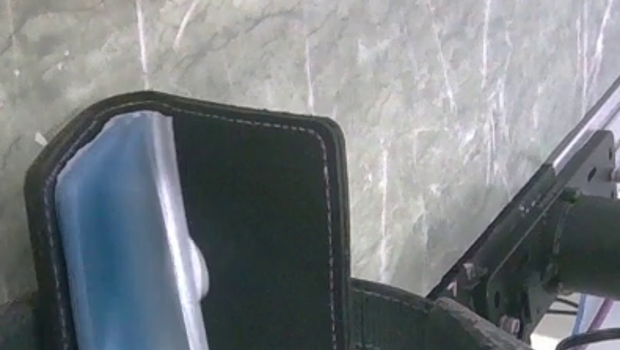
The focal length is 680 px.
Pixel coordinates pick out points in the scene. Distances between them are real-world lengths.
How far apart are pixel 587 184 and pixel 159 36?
355 mm

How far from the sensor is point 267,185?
0.533 ft

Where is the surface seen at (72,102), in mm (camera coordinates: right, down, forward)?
(-68, -20, 190)

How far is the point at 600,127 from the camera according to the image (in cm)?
50.8

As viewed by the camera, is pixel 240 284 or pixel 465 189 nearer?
pixel 240 284

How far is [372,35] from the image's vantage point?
0.965 feet

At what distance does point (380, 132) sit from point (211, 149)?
146mm

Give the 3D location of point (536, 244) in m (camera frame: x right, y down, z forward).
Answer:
(0.135, 0.042, 0.413)

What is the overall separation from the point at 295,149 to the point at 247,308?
0.154ft

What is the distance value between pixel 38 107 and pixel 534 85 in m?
0.316

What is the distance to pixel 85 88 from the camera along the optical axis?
0.633 feet

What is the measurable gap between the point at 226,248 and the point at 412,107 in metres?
0.169

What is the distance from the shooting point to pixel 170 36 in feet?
0.705

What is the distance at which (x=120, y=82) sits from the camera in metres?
0.202

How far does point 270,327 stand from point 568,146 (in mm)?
354

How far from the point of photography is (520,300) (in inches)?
15.89

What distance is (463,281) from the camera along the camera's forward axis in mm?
369

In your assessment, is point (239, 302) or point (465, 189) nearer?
point (239, 302)

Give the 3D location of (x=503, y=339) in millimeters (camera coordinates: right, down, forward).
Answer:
(32, 27, 112)

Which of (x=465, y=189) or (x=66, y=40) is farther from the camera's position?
(x=465, y=189)

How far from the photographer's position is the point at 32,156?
0.182 meters
